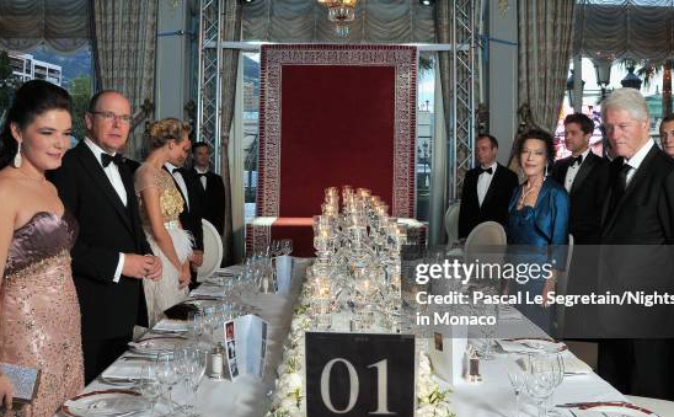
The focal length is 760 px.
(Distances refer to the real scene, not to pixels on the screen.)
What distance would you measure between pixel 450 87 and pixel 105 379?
25.4 ft

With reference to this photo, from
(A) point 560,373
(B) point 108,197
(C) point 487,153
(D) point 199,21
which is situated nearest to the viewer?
(A) point 560,373

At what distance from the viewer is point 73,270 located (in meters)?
2.88

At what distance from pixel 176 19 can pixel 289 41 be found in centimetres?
145

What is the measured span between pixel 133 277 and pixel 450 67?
7030 millimetres

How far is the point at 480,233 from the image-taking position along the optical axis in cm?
555

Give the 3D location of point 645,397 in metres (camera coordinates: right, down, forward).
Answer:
(1.19, 0.73, 2.96)

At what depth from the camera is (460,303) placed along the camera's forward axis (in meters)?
2.50

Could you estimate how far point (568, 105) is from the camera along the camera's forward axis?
9.62 metres

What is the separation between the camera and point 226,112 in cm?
955

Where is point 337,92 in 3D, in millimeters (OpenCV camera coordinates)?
(7, -1416, 9353)

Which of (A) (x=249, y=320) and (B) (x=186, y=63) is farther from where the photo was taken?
(B) (x=186, y=63)

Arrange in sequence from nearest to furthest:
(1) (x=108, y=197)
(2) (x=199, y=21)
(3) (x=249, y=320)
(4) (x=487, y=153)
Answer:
(3) (x=249, y=320) → (1) (x=108, y=197) → (4) (x=487, y=153) → (2) (x=199, y=21)

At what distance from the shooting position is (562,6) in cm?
912

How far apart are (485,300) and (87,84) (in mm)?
8171

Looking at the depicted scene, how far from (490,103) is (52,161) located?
290 inches

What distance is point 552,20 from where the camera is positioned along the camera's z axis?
910cm

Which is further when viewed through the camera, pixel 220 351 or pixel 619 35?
pixel 619 35

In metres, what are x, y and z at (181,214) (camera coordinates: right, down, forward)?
(-1.03, 0.04, 5.06)

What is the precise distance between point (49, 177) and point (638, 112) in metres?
2.29

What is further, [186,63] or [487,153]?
[186,63]

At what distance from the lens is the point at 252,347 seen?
7.47ft

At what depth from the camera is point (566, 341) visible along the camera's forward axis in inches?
224
